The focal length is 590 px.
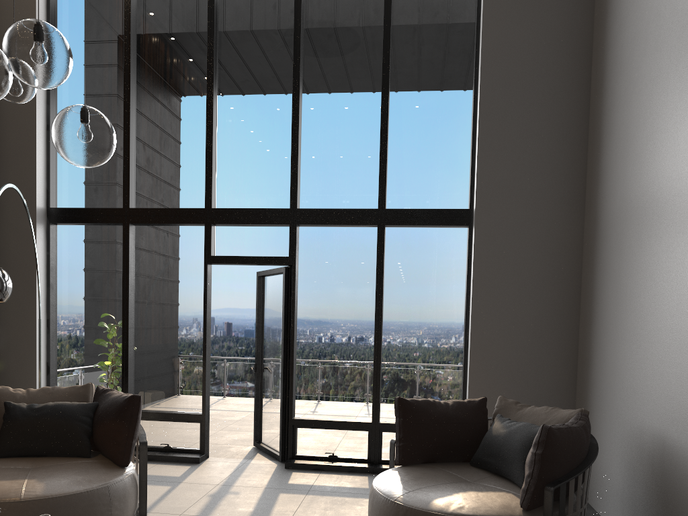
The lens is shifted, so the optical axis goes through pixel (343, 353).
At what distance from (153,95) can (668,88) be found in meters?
4.66

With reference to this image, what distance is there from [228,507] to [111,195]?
3534 mm

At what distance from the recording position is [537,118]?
5.23 metres

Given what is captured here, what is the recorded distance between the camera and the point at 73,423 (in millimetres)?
4217

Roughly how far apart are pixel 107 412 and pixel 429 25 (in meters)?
4.53

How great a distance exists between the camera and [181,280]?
5.98 metres

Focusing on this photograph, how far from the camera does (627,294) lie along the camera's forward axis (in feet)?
13.4

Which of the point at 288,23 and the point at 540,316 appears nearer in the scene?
the point at 540,316

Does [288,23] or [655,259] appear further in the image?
[288,23]

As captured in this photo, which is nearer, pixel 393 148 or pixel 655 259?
pixel 655 259

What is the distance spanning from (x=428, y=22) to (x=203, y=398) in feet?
13.8

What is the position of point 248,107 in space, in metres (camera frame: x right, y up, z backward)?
(-0.95, 2.43, -5.81)

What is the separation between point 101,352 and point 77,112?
4272 millimetres

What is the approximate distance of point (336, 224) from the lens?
5.65 meters

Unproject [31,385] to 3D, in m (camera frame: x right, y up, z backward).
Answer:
(-3.16, -0.32, -5.95)

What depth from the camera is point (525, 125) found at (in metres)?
5.24

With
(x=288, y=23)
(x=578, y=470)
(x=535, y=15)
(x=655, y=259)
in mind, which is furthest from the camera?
(x=288, y=23)

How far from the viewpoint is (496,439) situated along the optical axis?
4037 millimetres

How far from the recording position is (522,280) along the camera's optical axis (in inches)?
209

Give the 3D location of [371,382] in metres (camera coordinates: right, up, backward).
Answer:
(0.27, -0.28, -5.80)

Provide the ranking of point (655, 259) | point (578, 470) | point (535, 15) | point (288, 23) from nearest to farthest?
point (578, 470) → point (655, 259) → point (535, 15) → point (288, 23)

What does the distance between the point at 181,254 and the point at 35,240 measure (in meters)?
1.43

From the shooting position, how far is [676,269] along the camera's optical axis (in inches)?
131
